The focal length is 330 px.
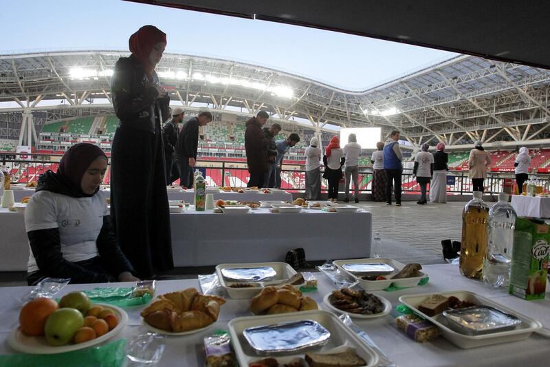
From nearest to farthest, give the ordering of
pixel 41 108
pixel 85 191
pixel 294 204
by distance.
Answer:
pixel 85 191 → pixel 294 204 → pixel 41 108

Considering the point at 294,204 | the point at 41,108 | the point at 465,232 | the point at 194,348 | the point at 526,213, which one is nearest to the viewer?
the point at 194,348

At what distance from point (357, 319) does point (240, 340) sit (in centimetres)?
29

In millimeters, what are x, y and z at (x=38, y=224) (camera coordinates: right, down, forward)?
(-930, 160, 1295)

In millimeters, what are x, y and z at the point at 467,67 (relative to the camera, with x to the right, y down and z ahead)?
(12422, -7466, 21266)

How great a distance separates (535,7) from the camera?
1.91 metres

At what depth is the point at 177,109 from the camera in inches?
171

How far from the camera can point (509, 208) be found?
1112 millimetres

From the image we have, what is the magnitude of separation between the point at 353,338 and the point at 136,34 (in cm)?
193

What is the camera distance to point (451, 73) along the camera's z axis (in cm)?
2250

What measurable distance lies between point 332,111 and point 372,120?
4.29 meters

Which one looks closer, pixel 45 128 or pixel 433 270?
pixel 433 270

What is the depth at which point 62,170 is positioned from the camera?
1411mm

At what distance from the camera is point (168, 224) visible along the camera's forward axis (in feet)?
6.99

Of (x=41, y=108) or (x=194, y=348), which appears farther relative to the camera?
(x=41, y=108)

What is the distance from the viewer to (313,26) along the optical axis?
7.39 feet

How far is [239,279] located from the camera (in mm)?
1011

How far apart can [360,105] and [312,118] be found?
4.48m

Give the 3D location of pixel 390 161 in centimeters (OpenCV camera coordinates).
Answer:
(253, -48, 723)

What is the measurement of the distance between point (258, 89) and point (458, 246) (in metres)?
25.1

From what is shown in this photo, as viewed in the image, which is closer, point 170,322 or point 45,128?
point 170,322

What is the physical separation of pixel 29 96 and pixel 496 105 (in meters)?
33.8

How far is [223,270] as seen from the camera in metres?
1.09
